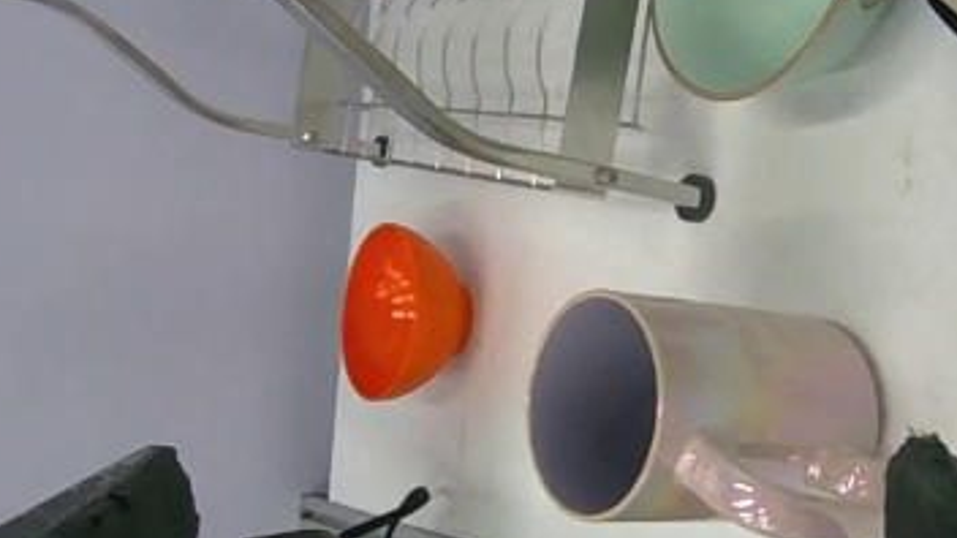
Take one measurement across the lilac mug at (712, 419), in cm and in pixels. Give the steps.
Actual size ≈ 13.7 cm
Opposite edges: (528, 397), (877, 439)
Size in the image = √((877 − 528)² + (439 − 397)²) = 352 px
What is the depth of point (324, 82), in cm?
88.6
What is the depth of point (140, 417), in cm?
89.6
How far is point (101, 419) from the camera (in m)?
0.881
